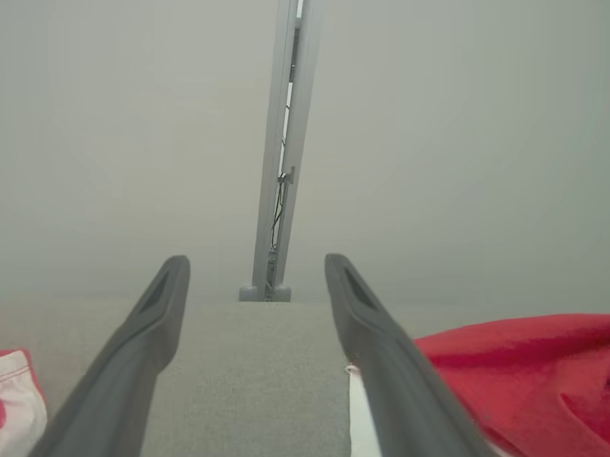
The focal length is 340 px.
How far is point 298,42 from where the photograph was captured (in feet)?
1.953

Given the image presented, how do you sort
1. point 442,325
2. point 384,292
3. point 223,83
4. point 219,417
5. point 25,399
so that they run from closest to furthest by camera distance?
1. point 25,399
2. point 219,417
3. point 442,325
4. point 223,83
5. point 384,292

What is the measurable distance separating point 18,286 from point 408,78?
2.783 ft

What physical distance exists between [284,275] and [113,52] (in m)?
0.517

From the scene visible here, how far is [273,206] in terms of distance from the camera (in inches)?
26.41

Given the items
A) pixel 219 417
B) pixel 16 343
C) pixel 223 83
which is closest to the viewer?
pixel 219 417

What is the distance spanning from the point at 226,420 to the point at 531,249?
2.727ft

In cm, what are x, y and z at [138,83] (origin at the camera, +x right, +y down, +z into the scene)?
(-27.4, -24.2, 53.8)

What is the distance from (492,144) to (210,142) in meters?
0.558

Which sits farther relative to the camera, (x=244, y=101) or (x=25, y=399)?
(x=244, y=101)

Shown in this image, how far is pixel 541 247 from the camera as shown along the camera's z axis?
83.7cm

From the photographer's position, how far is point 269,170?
64.4 cm

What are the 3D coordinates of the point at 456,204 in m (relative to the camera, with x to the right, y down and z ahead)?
(0.318, -0.051, 0.756)

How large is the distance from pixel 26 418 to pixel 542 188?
3.068ft

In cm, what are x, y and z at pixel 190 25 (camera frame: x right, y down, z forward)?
(-18.2, -32.6, 53.1)

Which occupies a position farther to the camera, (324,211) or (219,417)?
(324,211)

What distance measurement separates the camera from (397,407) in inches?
2.53

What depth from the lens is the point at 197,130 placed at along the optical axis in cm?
58.6

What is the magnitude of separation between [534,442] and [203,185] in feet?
1.854

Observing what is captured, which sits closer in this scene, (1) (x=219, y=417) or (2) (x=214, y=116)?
(1) (x=219, y=417)

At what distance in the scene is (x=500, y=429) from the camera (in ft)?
0.806

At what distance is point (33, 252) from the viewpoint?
1.914ft

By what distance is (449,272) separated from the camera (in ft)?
2.667
